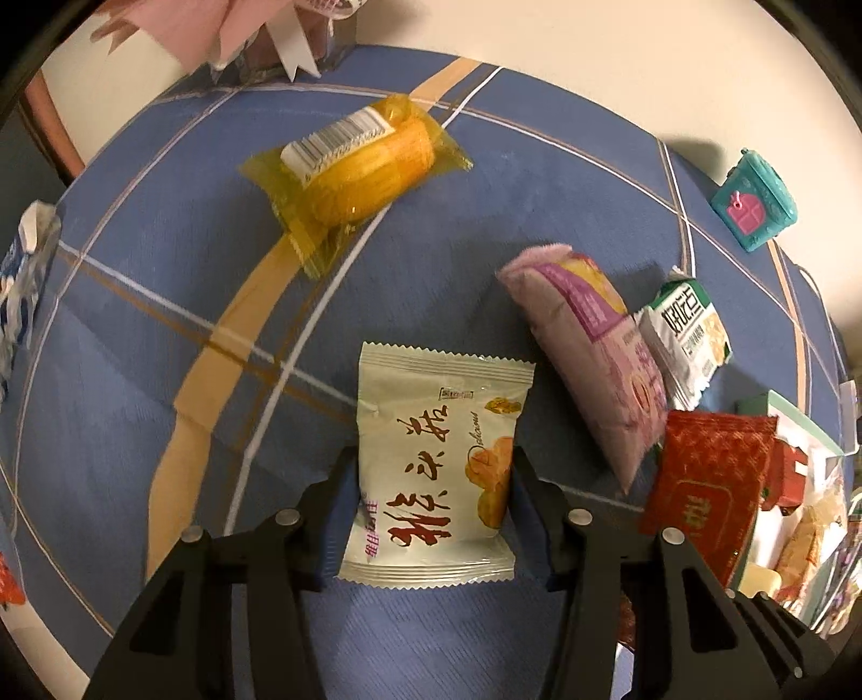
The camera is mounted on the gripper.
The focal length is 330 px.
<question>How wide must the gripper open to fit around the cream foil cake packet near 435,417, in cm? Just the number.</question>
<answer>5.0</answer>
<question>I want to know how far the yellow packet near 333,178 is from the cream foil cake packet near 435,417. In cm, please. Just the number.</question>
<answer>10.7</answer>
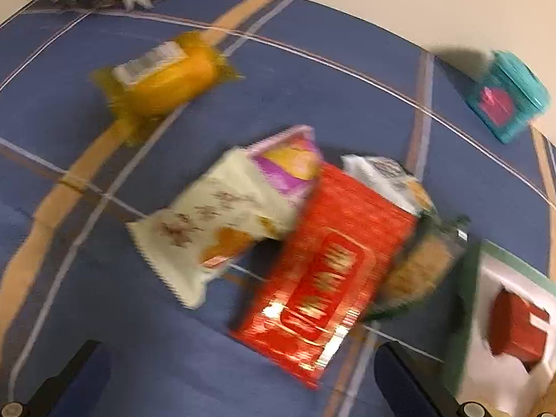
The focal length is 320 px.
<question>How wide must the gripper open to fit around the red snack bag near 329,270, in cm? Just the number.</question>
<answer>5.4</answer>
